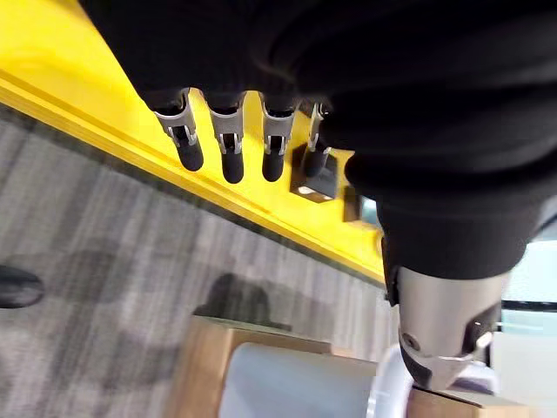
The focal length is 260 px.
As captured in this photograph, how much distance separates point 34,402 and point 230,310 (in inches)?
14.88

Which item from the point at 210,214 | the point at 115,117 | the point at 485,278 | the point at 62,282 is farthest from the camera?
the point at 210,214

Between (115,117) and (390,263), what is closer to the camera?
(390,263)

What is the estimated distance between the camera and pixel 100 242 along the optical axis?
52.5 cm

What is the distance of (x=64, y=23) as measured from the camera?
357mm

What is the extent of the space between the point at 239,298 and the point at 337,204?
1.164 feet

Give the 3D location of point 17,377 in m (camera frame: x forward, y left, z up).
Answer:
(0.424, 0.438, -0.261)

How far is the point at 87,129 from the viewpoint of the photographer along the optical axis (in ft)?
1.225

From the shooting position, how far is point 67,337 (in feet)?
1.556

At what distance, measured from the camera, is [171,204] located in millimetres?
622

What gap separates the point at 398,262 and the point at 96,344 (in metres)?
0.619

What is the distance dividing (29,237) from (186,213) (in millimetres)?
279

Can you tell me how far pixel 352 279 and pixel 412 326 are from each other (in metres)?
0.967

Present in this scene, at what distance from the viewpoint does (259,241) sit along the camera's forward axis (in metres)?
0.762

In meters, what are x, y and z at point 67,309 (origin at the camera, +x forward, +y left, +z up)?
(0.480, 0.395, -0.166)

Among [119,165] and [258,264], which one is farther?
[258,264]

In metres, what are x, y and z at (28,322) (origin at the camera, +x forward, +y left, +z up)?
(0.444, 0.435, -0.177)

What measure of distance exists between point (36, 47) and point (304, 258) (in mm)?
743

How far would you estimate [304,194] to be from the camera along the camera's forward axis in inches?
23.30

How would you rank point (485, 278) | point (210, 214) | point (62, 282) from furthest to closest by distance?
point (210, 214)
point (62, 282)
point (485, 278)

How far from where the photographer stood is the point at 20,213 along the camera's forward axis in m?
0.458

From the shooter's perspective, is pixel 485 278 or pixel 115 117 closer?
pixel 485 278

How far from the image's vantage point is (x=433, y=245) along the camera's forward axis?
6.0cm
